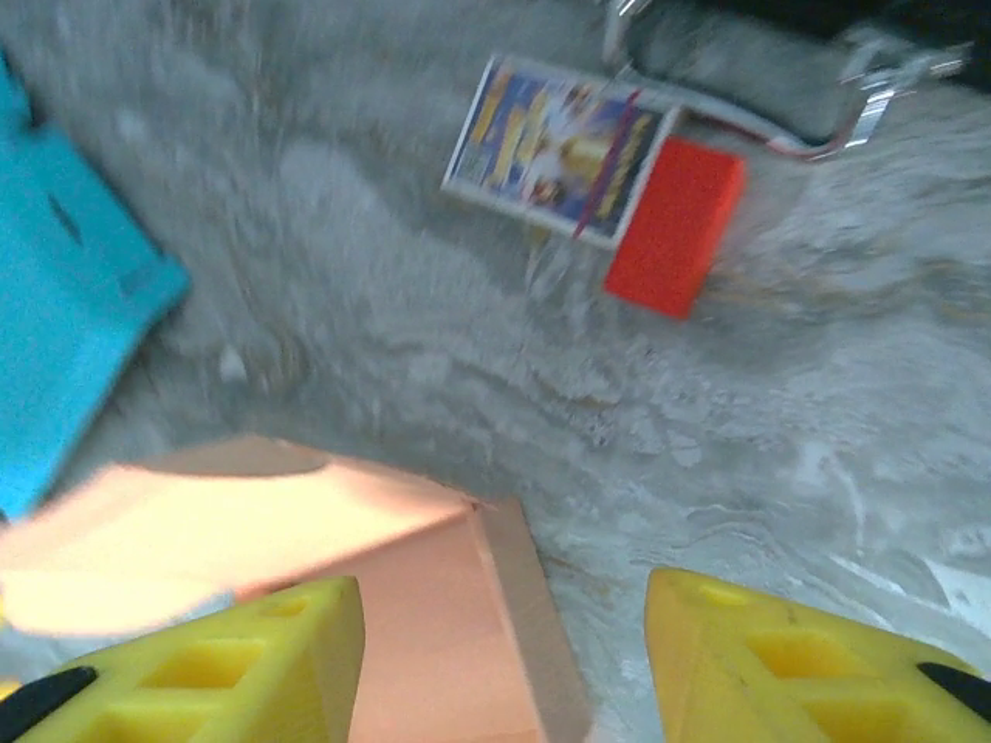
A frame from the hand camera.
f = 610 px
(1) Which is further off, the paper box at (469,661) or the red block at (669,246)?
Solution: The paper box is the farther one.
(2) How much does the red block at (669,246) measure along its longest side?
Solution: Approximately 58 mm.
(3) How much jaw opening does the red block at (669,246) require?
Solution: My estimate is 32 mm.
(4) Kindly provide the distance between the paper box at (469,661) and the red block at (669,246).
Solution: I'd say 209 mm.
